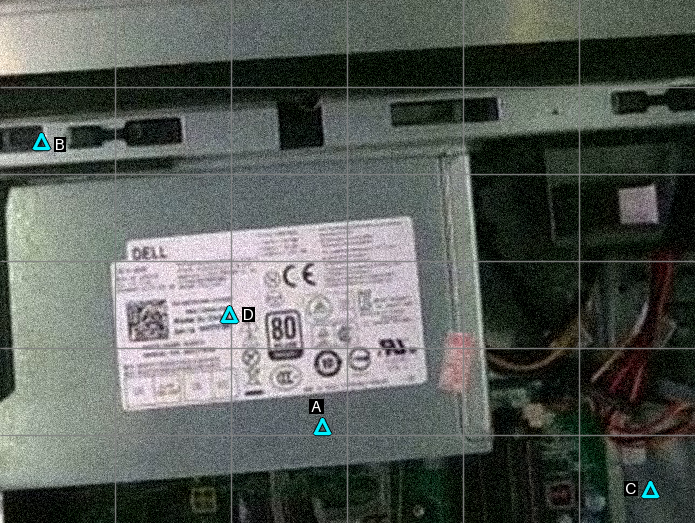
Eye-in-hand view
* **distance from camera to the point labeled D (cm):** 22
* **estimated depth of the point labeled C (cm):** 40
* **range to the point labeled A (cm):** 22
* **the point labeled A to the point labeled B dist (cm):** 10
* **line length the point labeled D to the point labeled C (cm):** 26
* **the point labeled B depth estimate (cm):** 20
